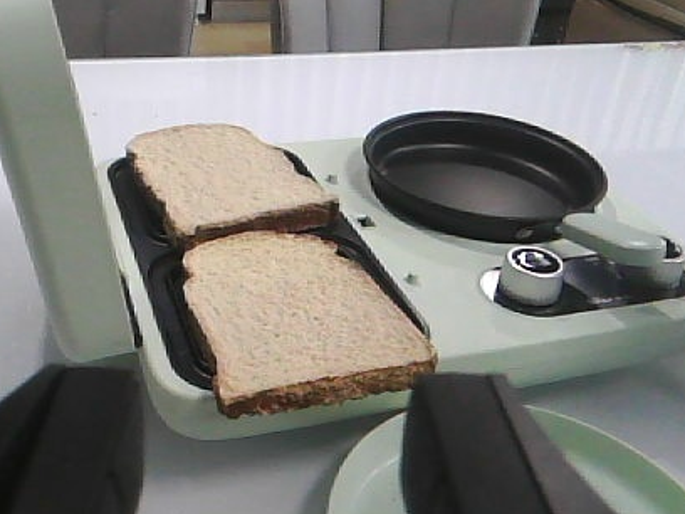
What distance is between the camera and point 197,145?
0.559m

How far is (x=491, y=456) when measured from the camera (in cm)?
9.6

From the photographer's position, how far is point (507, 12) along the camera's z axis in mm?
1425

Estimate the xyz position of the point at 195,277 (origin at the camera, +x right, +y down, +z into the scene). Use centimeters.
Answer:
(-7.8, 1.1, 43.3)

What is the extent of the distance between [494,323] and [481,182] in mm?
179

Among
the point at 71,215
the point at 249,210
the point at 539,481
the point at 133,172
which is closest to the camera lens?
the point at 539,481

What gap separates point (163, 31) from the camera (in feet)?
4.050

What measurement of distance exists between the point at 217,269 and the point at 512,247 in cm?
18.8

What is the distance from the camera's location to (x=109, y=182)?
0.540 m

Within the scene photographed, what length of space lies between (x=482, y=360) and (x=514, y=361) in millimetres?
21

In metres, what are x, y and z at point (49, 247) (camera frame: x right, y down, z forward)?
(-0.110, -0.003, 0.304)

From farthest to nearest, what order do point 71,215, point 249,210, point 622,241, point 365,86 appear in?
1. point 365,86
2. point 249,210
3. point 622,241
4. point 71,215

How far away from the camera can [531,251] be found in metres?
0.476

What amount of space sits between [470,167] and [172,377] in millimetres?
323

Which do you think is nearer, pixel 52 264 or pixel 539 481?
pixel 539 481

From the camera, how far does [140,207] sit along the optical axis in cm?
51.2

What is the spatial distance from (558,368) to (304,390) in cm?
16.3

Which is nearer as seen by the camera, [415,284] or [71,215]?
[71,215]

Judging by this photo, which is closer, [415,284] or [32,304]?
[415,284]

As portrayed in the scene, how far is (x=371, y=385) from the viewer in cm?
38.3

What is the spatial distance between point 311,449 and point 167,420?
8.4 centimetres

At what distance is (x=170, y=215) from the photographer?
0.478m

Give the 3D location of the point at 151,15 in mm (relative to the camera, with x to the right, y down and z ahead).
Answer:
(-290, -367, 1232)
